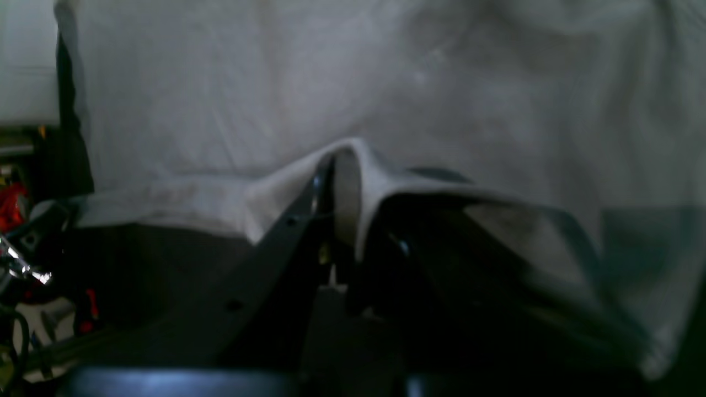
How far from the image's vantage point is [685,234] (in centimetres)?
9.7

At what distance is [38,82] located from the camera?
52.9 cm

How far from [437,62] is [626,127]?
7.7 centimetres

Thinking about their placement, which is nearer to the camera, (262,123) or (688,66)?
(688,66)

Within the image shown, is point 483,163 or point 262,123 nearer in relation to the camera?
point 483,163

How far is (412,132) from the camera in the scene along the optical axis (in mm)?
150

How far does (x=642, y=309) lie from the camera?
10.5 centimetres

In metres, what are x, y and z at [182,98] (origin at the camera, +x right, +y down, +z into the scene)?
(-0.172, -0.101, 0.303)

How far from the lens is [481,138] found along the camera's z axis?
0.432 feet

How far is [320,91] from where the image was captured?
19.7 cm

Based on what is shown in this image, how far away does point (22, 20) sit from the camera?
515 mm

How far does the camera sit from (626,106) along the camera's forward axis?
0.339 ft

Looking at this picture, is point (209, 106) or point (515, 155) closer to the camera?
point (515, 155)

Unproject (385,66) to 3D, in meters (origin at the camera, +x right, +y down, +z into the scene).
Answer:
(0.017, -0.073, 0.165)

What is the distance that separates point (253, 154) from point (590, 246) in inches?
8.52

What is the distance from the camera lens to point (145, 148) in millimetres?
360

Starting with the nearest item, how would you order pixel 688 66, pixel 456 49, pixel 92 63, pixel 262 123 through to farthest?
pixel 688 66 < pixel 456 49 < pixel 262 123 < pixel 92 63

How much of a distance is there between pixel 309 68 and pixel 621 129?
0.550ft

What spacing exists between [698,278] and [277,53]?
242 mm

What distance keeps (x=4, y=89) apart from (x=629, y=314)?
0.827 metres

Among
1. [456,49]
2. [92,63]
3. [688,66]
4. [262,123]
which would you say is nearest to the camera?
[688,66]

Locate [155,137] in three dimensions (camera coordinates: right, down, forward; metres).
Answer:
(-0.228, -0.070, 0.346)

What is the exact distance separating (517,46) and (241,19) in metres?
0.208
